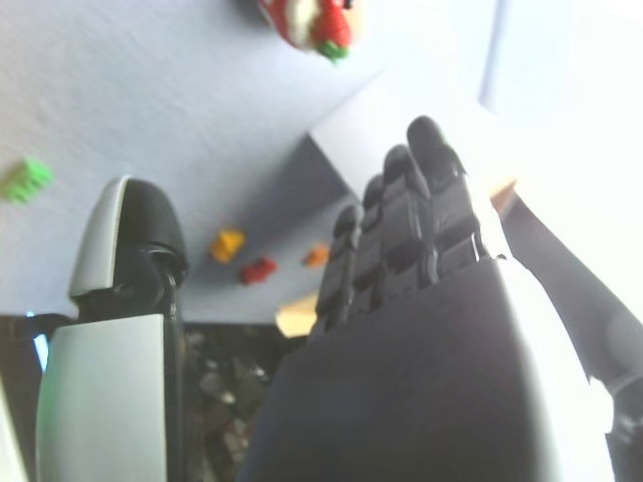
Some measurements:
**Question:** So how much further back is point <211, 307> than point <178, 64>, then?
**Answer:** 13.9 inches

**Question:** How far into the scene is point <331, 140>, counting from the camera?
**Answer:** 13.5 inches

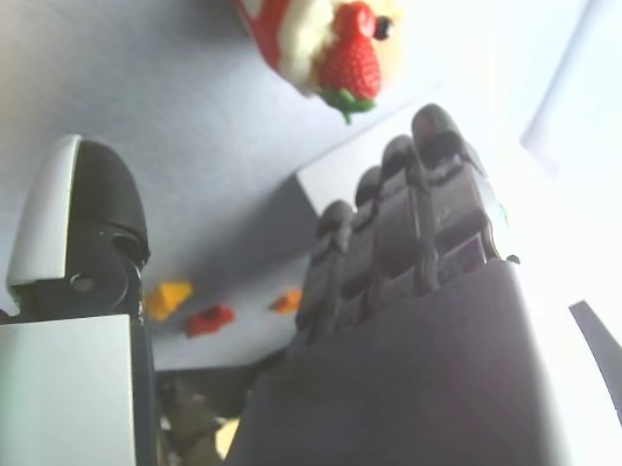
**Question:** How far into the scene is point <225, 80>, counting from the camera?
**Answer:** 8.0 inches

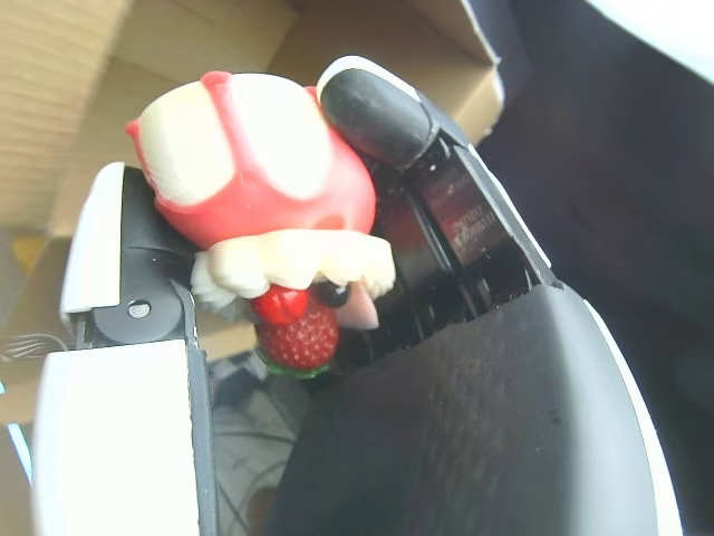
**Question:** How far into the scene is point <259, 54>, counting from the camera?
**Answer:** 12.0 inches

